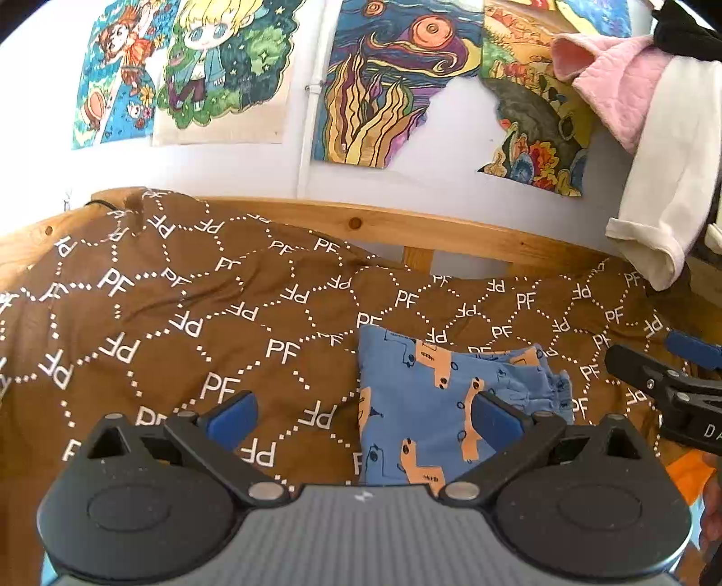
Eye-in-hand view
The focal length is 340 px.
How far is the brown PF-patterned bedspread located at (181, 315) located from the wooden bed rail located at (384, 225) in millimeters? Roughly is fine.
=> 332 millimeters
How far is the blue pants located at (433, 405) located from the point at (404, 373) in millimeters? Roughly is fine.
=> 43 millimeters
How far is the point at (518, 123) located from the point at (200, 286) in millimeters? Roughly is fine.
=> 587 millimeters
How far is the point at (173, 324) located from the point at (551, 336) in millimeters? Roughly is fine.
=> 483 millimeters
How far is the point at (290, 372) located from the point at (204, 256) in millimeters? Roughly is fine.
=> 174 millimeters
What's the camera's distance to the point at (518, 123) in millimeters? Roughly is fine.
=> 502 millimeters
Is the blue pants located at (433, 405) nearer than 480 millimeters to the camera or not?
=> Yes
